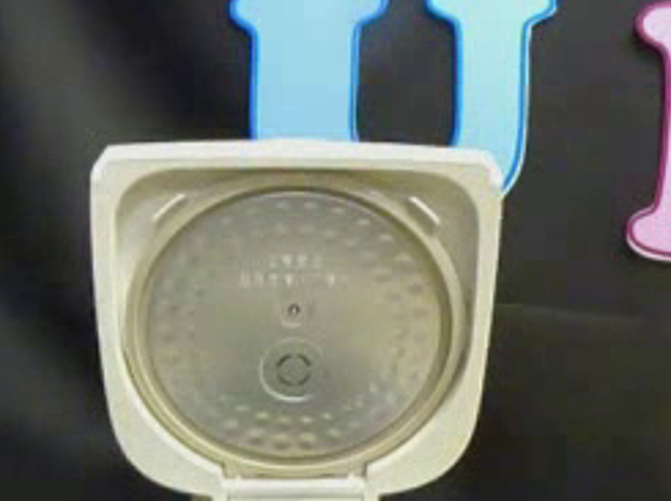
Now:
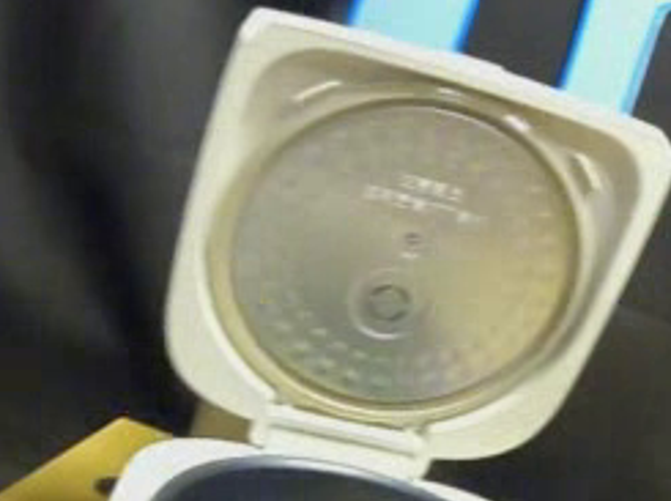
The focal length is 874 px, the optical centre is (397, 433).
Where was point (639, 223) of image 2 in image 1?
[486, 245]
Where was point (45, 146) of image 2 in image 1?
[20, 288]
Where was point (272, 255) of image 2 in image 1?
[182, 354]
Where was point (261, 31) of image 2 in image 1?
[106, 170]
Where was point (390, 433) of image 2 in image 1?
[333, 482]
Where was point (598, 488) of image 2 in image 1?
[591, 490]
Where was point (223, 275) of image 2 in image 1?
[147, 380]
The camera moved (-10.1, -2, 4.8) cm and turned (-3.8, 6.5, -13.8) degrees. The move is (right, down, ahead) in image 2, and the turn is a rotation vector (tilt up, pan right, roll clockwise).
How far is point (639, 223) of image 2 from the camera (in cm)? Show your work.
In image 1: (486, 245)
Lens distortion: too large to triangulate
Depth by eye ≈ 44.8 cm
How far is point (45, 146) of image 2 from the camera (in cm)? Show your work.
In image 1: (20, 288)
Lens distortion: too large to triangulate
Depth by eye ≈ 78.0 cm
